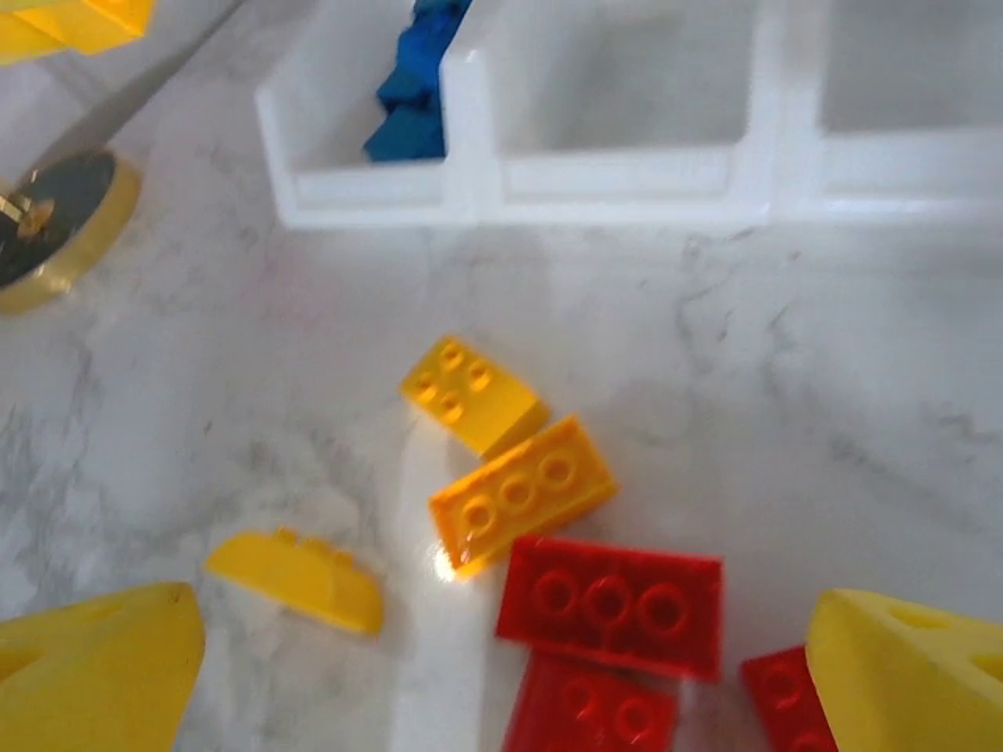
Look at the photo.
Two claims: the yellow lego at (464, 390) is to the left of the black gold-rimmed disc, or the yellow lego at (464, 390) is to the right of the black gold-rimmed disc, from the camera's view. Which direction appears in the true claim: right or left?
Right
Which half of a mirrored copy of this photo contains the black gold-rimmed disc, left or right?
Right
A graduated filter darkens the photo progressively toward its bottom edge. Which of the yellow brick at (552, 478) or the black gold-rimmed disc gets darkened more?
The yellow brick
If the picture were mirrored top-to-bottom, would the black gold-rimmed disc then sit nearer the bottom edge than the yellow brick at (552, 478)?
Yes
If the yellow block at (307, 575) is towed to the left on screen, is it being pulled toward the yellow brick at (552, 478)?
No
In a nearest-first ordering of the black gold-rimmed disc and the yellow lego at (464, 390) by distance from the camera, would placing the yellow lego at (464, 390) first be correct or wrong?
Correct
